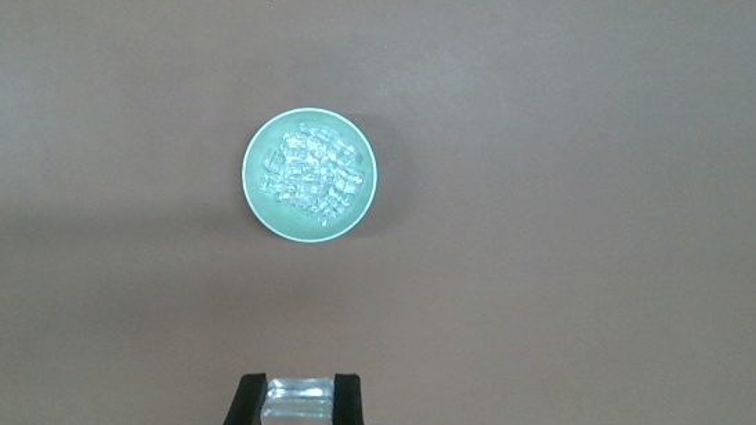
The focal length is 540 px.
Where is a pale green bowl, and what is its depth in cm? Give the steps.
Position in the image: (256, 200)
Edge pixels: (242, 175), (378, 175)
Size in the image = 378 - 242 = 136 px
Real size ~ 14.1 cm
Depth = focal length * real size / size in the image = 540 * 14.1 / 136 = 56.0 cm
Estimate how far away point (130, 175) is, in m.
0.593
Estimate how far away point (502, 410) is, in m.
0.620
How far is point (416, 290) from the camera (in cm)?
60.1
